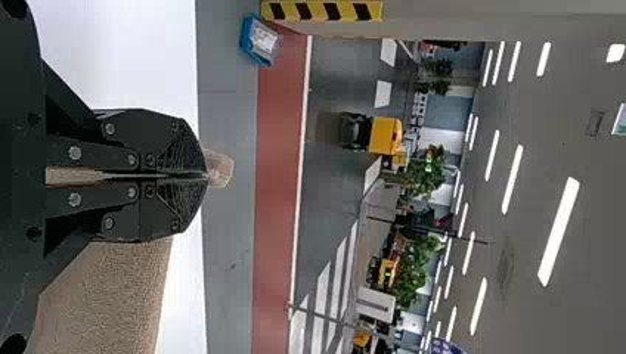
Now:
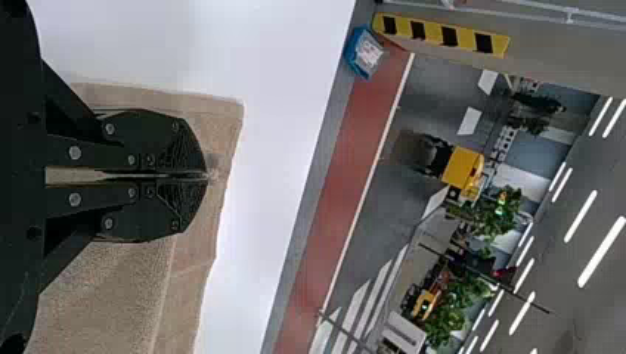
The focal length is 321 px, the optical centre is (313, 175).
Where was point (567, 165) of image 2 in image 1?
[474, 116]
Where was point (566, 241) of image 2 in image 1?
[486, 179]
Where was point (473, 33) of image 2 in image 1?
[351, 4]
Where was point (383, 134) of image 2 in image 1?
[302, 118]
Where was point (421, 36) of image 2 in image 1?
[307, 15]
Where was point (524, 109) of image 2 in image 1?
[428, 75]
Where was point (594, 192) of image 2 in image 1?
[497, 132]
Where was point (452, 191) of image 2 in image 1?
[385, 161]
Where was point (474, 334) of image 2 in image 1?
[437, 286]
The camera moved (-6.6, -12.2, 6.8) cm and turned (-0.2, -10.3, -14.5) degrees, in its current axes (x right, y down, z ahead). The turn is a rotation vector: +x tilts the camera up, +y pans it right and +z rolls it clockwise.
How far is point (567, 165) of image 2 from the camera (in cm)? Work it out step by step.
Match in image 1: (474, 116)
Lens distortion: small
Corrected for the turn = (474, 116) rotated by (0.2, 10.3, 14.5) degrees = (566, 163)
Shift in y = 163 - 165 = -2 px, too small to triangulate
Depth by eye ≈ 1104.3 cm
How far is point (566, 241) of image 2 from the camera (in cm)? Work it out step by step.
Match in image 1: (486, 179)
Lens distortion: small
Corrected for the turn = (486, 179) rotated by (0.2, 10.3, 14.5) degrees = (561, 235)
Shift in y = 235 - 241 = -6 px, too small to triangulate
Depth by eye ≈ 698.1 cm
